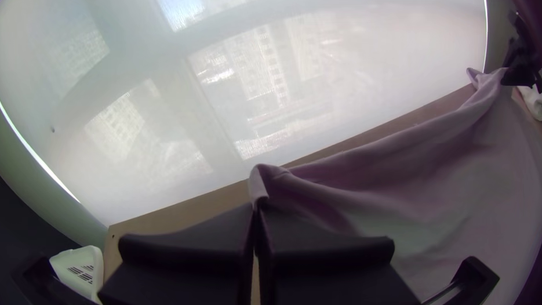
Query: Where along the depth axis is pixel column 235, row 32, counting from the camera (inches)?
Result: 13.0 inches
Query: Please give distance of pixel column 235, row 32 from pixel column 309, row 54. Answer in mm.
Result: 166 millimeters
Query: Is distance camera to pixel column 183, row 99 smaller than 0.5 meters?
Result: Yes
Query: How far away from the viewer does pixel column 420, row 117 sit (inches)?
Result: 9.3 inches
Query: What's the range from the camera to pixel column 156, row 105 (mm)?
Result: 373 millimeters
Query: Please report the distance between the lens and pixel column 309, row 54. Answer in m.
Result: 0.398 meters
